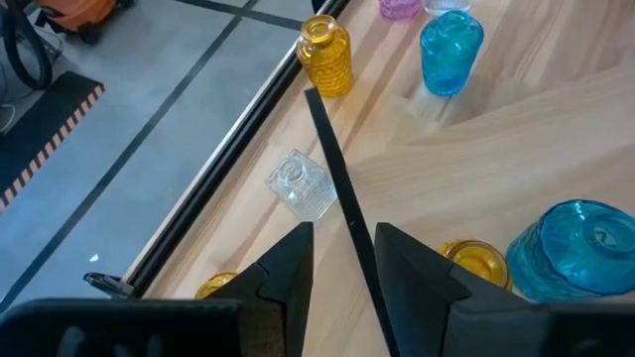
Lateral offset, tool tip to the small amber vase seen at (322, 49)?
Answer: Left: 7 millimetres
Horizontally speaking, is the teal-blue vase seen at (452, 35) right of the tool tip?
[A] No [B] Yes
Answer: [B]
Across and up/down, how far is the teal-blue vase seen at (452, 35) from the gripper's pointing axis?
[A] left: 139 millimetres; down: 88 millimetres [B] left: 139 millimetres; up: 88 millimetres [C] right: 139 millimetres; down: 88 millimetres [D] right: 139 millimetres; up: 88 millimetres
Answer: [D]
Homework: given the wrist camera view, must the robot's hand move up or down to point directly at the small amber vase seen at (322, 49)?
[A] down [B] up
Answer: [B]
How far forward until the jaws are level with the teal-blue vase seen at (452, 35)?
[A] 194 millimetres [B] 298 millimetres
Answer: [B]
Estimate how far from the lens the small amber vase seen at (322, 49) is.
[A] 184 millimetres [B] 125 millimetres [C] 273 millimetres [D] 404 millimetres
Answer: [D]
